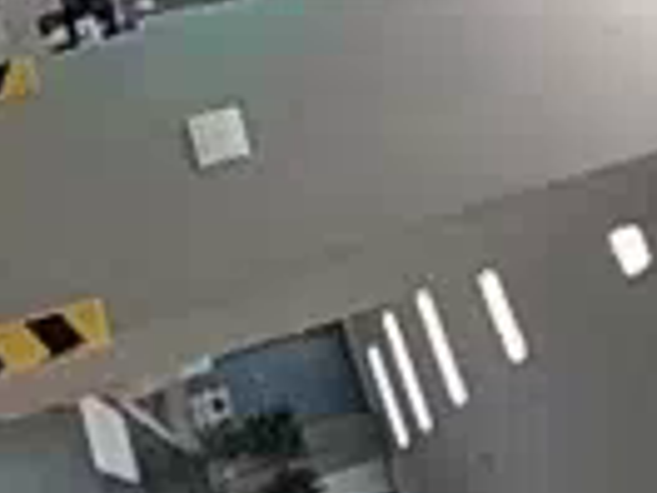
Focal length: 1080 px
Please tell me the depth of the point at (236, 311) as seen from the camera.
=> approximately 2.64 m
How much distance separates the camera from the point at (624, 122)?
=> approximately 2.53 m
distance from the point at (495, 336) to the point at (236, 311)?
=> approximately 4.54 m
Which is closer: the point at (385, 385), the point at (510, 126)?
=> the point at (510, 126)
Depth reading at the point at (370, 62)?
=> approximately 2.56 m
